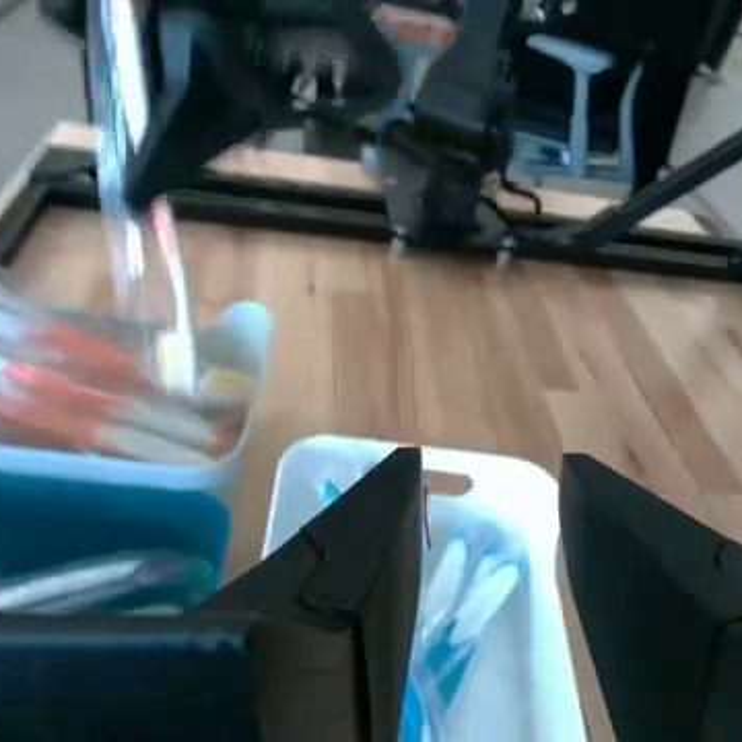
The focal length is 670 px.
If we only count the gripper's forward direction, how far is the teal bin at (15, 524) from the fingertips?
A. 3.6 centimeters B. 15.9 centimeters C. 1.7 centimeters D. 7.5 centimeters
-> B
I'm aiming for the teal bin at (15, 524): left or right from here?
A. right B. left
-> B
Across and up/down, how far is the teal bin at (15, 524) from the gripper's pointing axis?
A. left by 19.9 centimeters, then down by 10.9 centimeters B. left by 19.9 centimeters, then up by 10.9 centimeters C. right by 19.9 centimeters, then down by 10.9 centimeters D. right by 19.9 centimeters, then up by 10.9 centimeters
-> A
